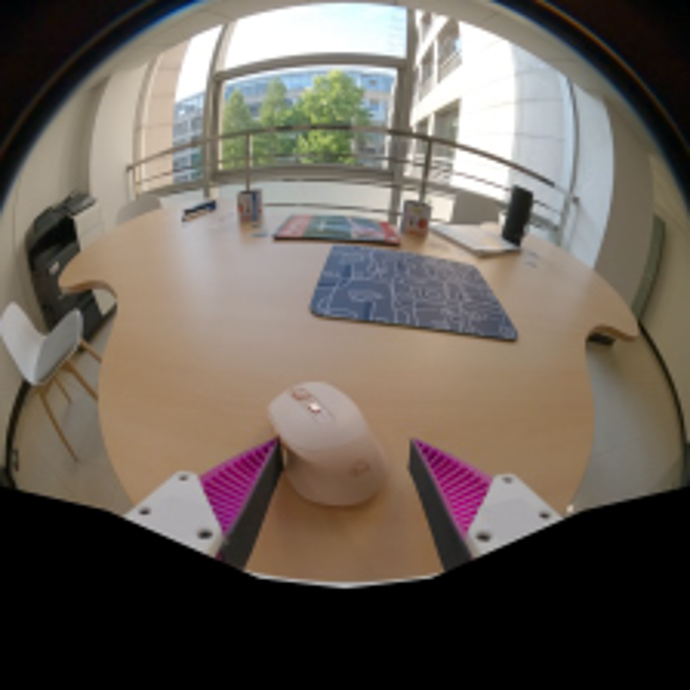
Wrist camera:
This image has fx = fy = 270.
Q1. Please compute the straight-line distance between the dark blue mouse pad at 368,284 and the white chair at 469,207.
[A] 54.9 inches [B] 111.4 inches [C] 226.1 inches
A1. A

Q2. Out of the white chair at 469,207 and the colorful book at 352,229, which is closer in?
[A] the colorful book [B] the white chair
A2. A

